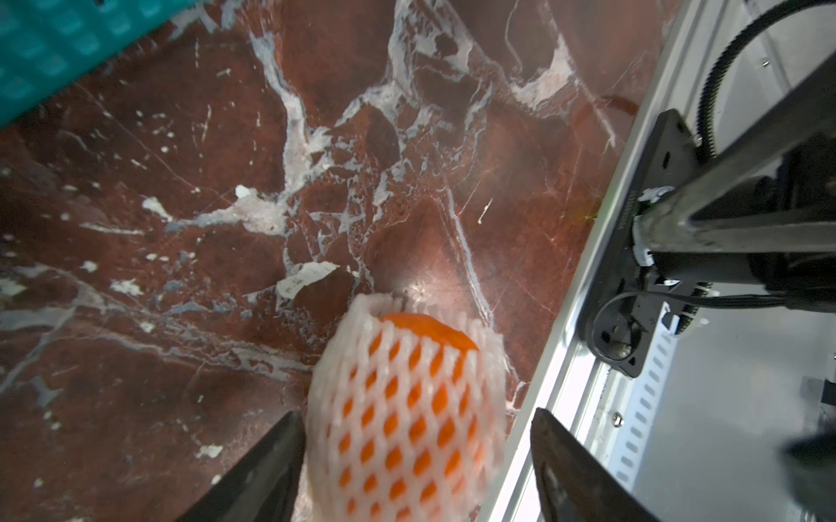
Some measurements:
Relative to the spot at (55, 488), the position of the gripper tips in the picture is higher.
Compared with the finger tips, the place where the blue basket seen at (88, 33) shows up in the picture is higher.
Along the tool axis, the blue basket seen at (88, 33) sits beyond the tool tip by 2.2 in.
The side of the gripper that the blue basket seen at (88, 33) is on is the left.
